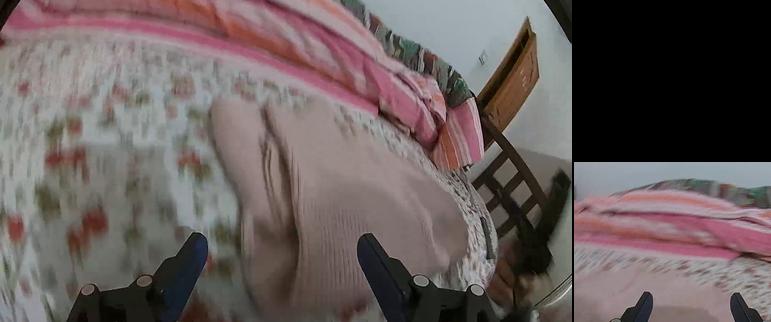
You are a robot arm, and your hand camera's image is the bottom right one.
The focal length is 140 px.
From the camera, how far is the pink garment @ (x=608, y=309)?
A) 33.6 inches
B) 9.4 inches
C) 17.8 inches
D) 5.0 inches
B
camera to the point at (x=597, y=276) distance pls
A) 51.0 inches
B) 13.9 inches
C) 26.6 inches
B
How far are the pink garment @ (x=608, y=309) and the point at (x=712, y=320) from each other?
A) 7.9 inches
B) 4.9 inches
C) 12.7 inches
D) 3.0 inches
A
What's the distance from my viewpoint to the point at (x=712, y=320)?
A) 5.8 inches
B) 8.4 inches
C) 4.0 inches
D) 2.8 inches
B
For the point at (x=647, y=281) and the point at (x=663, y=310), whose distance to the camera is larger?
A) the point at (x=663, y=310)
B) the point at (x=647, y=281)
B
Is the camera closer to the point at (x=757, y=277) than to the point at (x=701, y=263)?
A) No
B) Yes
B
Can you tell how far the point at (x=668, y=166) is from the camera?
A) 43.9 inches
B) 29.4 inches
B
